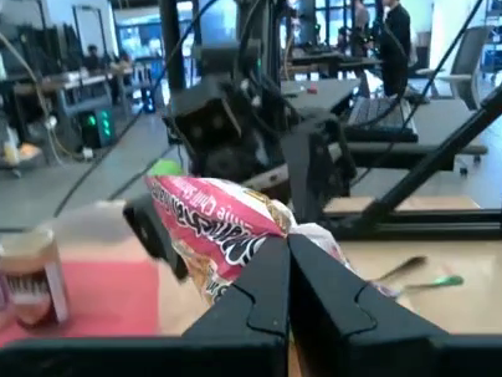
the brown jar @ (26,249) span - 0.106 m
the brown jar @ (26,249) observed depth - 0.426 m
Euclidean the lime chili shrimp ramen packet @ (220,217)–the brown jar @ (26,249) - 0.388 m
